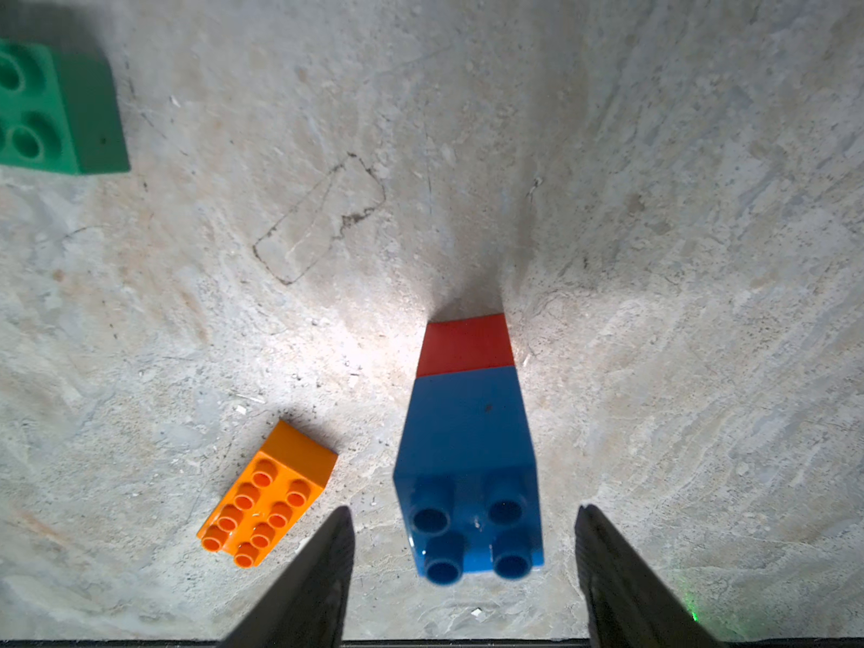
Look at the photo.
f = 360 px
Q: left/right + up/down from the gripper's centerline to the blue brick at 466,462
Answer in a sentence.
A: You point straight at the blue brick at 466,462 after moving 1 millimeter to the right and 26 millimeters up.
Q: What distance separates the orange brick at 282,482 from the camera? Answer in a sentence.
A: Relative to the camera, the orange brick at 282,482 sits at a depth of 157 millimeters.
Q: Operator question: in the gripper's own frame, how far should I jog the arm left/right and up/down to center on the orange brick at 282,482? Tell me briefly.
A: You'd move 77 millimeters to the left and 41 millimeters down.
